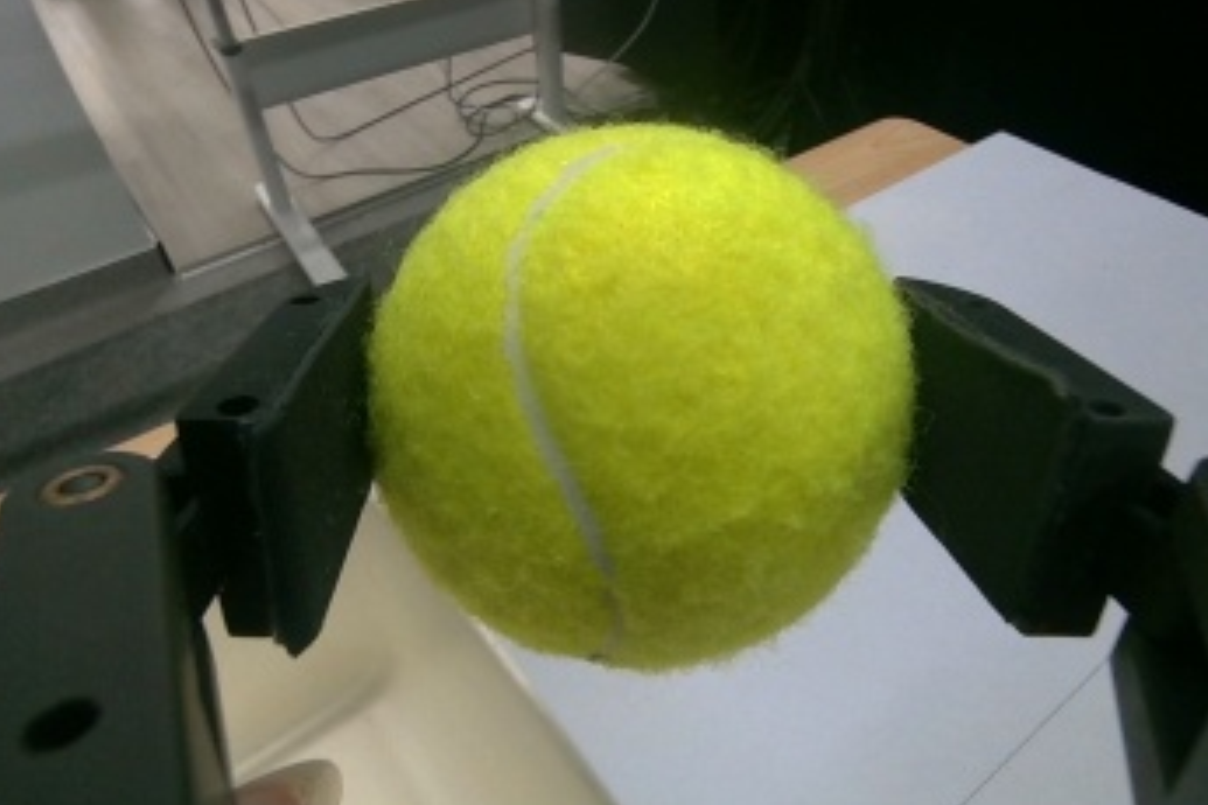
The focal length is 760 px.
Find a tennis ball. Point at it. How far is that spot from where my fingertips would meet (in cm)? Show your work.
Where the fingertips would meet: pixel (613, 362), depth ≈ 10.8 cm
Tennis ball: pixel (635, 386), depth ≈ 7.8 cm
Forward = object depth - fingertip depth = 7.8 - 10.8 = -3.0 cm
Right of the fingertips ≈ 0.1 cm
Down from the fingertips ≈ 0.4 cm
Straight-line distance = √(forward² + right² + down²) = √((-3.0)² + 0.1² + 0.4²) = 3.0 cm
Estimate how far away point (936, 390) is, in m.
0.10
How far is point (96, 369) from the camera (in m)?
1.45
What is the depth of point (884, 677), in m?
0.31
